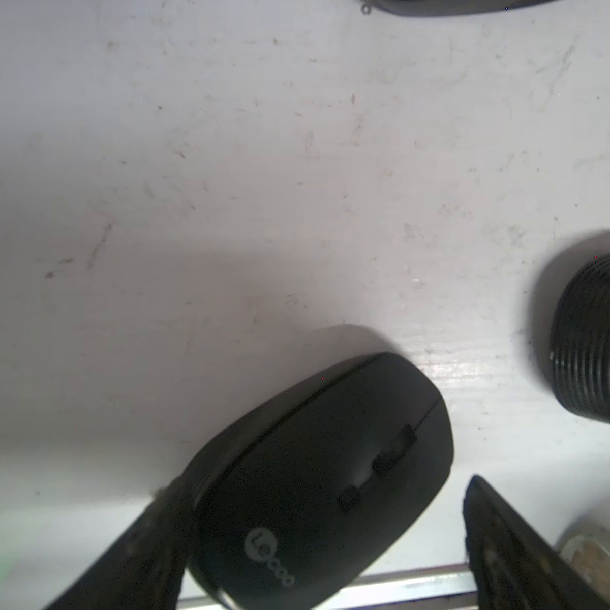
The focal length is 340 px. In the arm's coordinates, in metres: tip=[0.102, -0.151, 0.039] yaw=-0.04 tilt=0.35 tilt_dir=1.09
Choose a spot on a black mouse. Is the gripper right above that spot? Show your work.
Black mouse: pixel (316, 479)
Spot straight below the gripper: (322, 474)
Gap right in the image ≈ -0.002 m
Gap up in the image ≈ -0.001 m
Image right, in the arm's axes = (cos(yaw), sin(yaw)) = (cos(-0.04), sin(-0.04)) = (0.999, -0.040)
Image up, in the arm's axes = (-sin(yaw), cos(yaw)) = (0.040, 0.999)
Move = gap right × image right + gap up × image up = -0.002 × (0.999, -0.040) + (-0.001) × (0.040, 0.999) = (-0.002, -0.001) m
New position = tip + move = (0.102, -0.151) + (-0.002, -0.001) = (0.100, -0.152) m
Distance to move = √((-0.002)² + (-0.001)²) = 0.002 m
Lined up (within 0.02 m)? 0.002 < 0.02, so yes
